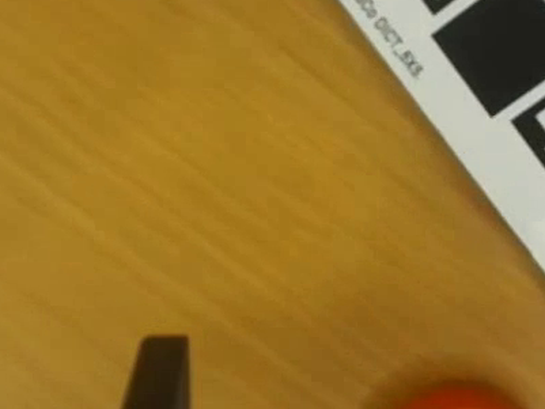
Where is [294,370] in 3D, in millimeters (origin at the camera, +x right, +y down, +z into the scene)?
(5, 36, 215)

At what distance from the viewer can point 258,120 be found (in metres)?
0.20

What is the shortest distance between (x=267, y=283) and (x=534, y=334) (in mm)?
58

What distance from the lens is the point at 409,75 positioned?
0.19 m

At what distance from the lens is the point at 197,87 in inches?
7.77

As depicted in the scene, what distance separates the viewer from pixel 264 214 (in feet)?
0.67

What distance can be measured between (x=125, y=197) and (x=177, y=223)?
0.039ft

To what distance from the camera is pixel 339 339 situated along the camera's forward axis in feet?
0.70

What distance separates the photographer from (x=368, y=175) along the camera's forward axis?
0.20 m

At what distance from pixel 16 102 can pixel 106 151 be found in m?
0.02

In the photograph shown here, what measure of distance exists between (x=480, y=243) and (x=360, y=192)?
27mm

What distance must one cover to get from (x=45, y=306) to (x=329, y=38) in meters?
0.08

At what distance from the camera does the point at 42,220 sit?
206 millimetres

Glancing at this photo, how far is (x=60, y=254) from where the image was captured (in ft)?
0.68

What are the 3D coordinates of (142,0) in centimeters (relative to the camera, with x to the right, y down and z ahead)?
(-2.5, -3.9, 19.3)

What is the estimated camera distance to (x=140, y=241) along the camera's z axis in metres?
0.21

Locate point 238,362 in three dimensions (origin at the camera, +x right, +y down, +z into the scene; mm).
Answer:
(-7, 34, 214)

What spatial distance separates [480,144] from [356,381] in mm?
59
